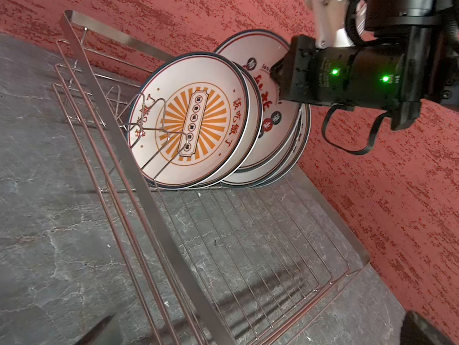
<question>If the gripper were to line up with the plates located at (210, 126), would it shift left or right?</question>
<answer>From what I can see, left.</answer>
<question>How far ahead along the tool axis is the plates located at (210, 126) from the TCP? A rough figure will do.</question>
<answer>About 29cm.</answer>
